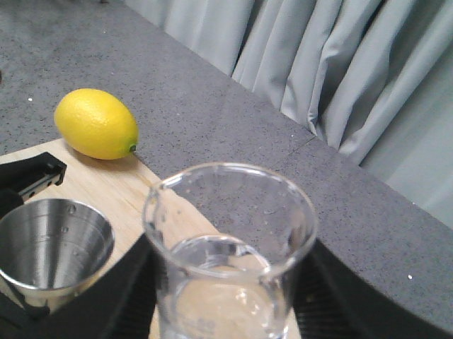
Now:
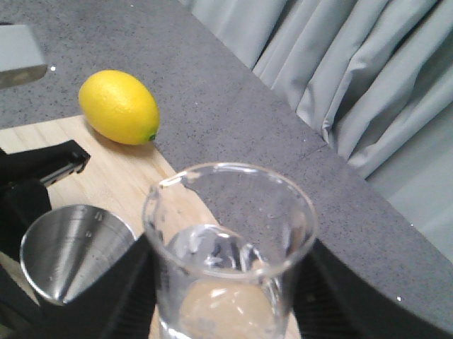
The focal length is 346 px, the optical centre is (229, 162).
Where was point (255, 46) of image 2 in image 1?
[231, 53]
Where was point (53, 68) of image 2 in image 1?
[30, 99]
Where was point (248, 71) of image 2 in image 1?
[227, 78]
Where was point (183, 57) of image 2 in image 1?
[160, 73]
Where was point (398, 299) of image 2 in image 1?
[410, 277]
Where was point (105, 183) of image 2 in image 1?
[91, 199]
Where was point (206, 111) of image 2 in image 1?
[188, 120]
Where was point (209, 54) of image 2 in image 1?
[186, 67]
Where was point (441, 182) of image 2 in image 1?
[434, 155]
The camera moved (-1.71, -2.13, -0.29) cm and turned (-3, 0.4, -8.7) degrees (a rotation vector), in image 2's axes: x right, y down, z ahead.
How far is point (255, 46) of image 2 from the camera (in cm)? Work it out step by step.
Match in image 1: (231, 53)
Lens distortion: small
With the camera's turn undone = (231, 53) rotated by (3, -0.4, 8.7) degrees = (247, 34)
Disparity in y = 34 − 46 = -12 px
Pixels from centre = 34 − 162 = -128 px
Depth = (focal length × move down − pixels from centre × move ahead) ÷ disparity = (346 × (-2.13) − (-128) × (-0.29)) ÷ (-12) = (-736.98 − 37.12) ÷ (-12) = -774.1 ÷ (-12) = 64.5 cm
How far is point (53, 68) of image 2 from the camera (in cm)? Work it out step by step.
Match in image 1: (30, 99)
Lens distortion: small
With the camera's turn undone = (30, 99) rotated by (3, -0.4, 8.7) degrees = (38, 50)
Disparity in y = 50 − 68 = -18 px
Pixels from centre = 50 − 162 = -112 px
Depth = (focal length × move down − pixels from centre × move ahead) ÷ disparity = (346 × (-2.13) − (-112) × (-0.29)) ÷ (-18) = (-736.98 − 32.48) ÷ (-18) = -769.46 ÷ (-18) = 42.7 cm
